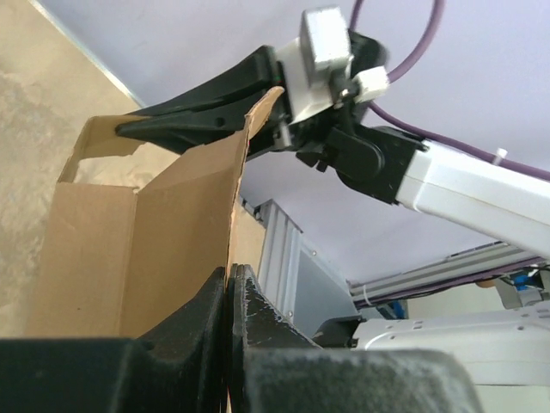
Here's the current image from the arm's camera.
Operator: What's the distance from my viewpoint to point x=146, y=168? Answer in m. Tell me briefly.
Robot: About 0.457 metres from the camera.
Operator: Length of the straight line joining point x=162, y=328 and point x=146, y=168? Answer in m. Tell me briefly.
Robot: ~0.405 metres
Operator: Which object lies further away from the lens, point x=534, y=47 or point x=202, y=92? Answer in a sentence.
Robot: Point x=534, y=47, it's more distant.
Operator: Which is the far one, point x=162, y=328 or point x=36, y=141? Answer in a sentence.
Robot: It would be point x=36, y=141.
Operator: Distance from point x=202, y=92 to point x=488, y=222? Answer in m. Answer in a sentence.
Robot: I get 0.253 metres.
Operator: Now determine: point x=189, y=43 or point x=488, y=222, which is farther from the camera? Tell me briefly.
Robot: Point x=189, y=43, by depth.
